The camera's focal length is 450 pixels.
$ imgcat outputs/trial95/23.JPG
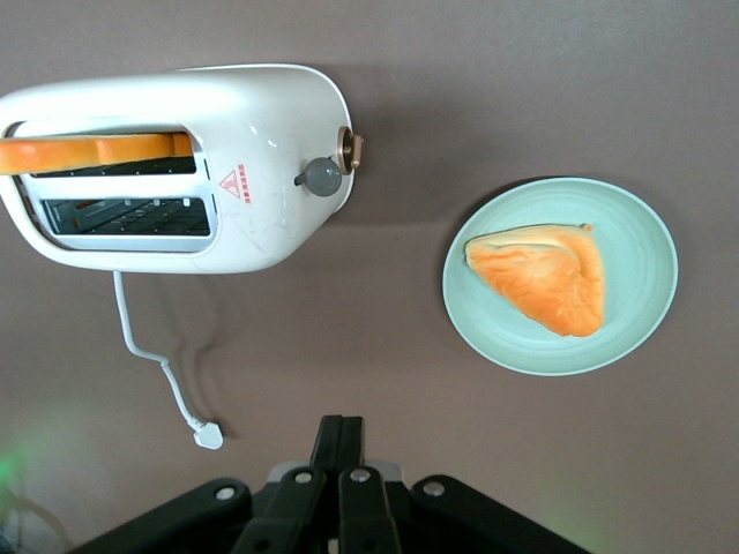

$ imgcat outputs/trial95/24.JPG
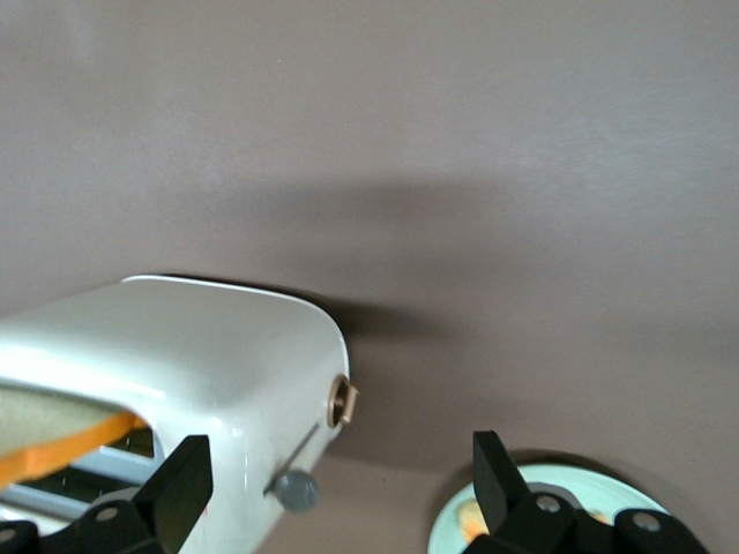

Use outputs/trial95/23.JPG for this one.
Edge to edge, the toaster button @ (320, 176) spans 24 mm.
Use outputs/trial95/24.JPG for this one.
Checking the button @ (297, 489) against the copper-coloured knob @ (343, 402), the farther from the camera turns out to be the copper-coloured knob.
